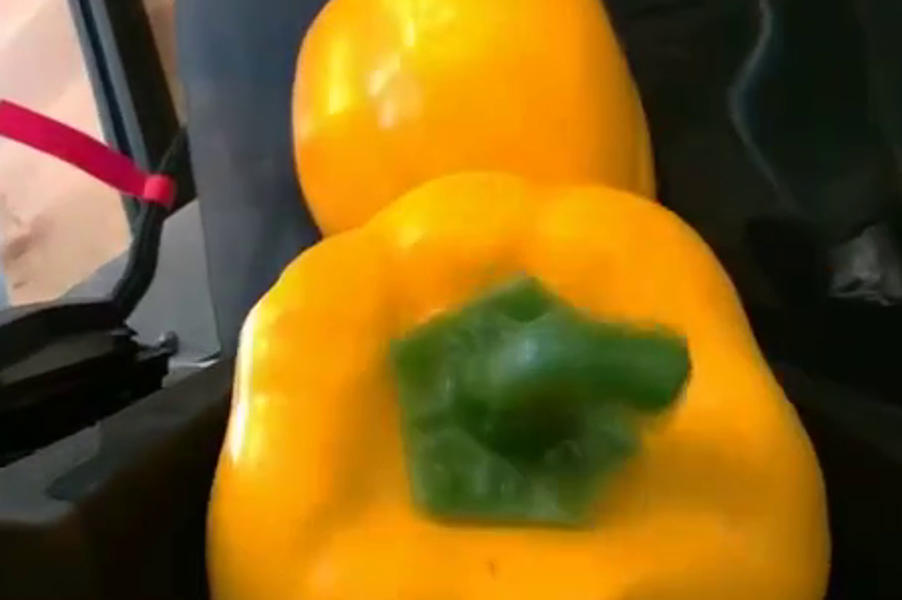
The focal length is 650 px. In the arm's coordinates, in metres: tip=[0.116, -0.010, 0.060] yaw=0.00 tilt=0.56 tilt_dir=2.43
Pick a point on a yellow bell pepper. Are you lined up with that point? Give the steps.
Yellow bell pepper: at (436, 482)
Spot straight below the gripper: (495, 370)
Gap right in the image ≈ 0.009 m, after correcting for the viewing angle (in raw pixels, the point is left of the landing spot)
Gap up in the image ≈ -0.005 m
Image right, in the arm's axes = (cos(yaw), sin(yaw)) = (cos(0.00), sin(0.00)) = (1.000, 0.000)
Image up, in the arm's axes = (-sin(yaw), cos(yaw)) = (0.000, 1.000)
Move = gap right × image right + gap up × image up = 0.009 × (1.000, 0.000) + (-0.005) × (0.000, 1.000) = (0.009, -0.005) m
Goal = tip + move = (0.116, -0.010) + (0.009, -0.005) = (0.125, -0.015) m
Distance to move = √(0.009² + (-0.005)²) = 0.010 m
Lined up (within 0.02 m)? 0.010 < 0.02, so yes
